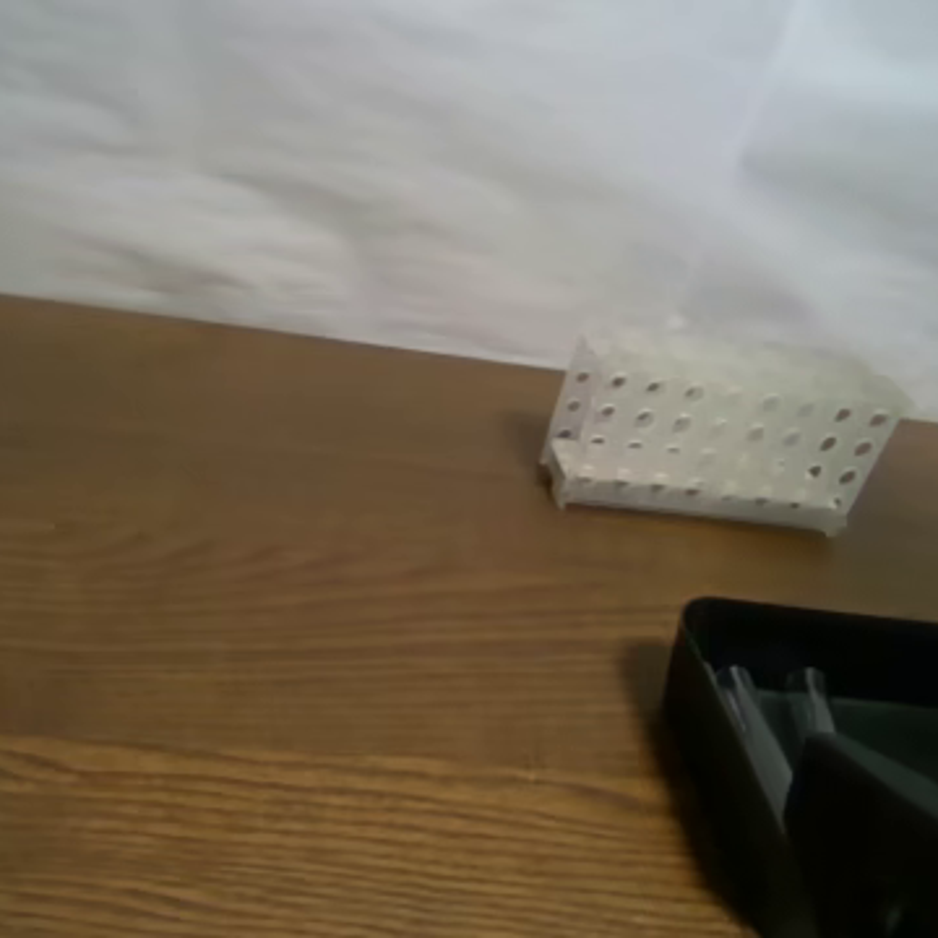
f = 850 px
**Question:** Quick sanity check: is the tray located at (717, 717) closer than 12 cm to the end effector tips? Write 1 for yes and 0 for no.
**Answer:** 0

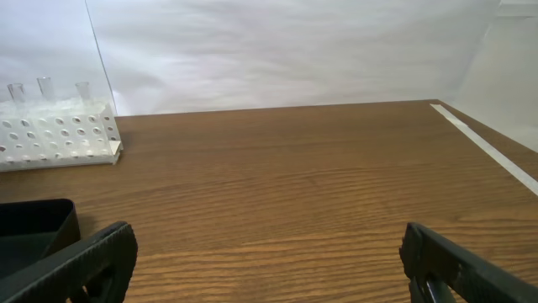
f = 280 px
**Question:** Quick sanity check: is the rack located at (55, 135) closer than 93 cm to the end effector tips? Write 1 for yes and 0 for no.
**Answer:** 1

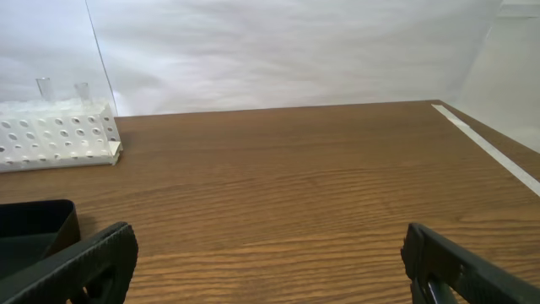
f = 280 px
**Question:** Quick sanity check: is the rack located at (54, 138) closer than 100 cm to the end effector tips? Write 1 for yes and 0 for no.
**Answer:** 1

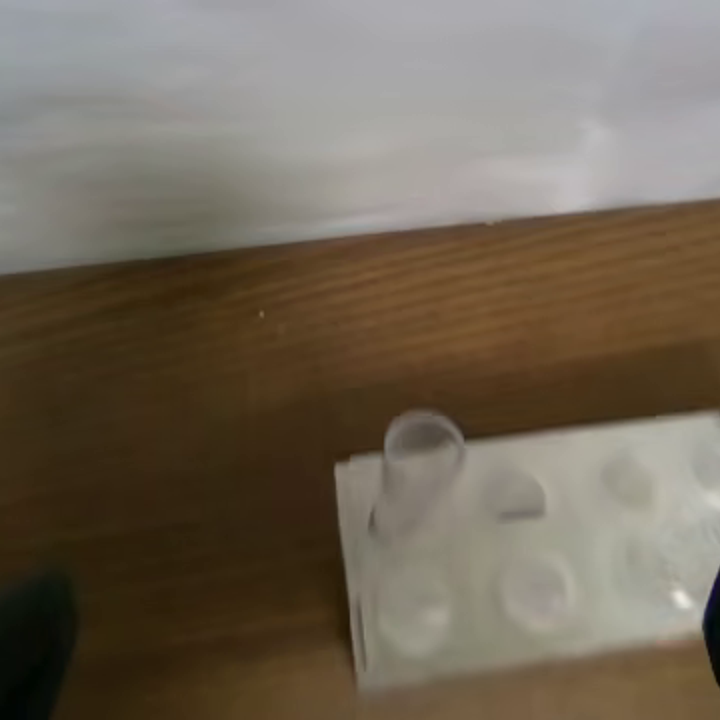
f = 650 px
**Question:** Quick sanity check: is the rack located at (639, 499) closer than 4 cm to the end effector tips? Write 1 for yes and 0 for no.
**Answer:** 0

